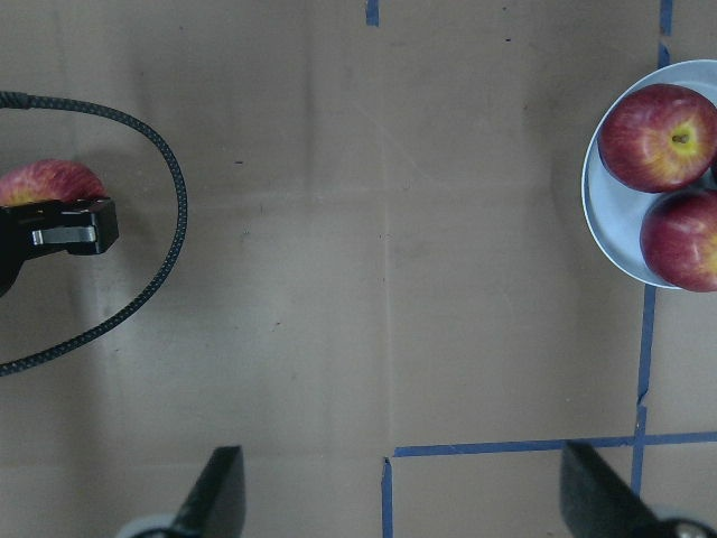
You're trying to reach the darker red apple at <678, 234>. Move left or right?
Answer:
right
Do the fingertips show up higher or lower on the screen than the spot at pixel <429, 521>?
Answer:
higher
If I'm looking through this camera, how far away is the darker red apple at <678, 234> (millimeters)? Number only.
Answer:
393
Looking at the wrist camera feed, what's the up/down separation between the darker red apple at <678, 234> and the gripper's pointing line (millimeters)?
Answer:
up: 60
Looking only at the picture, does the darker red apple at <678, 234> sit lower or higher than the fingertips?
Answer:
higher
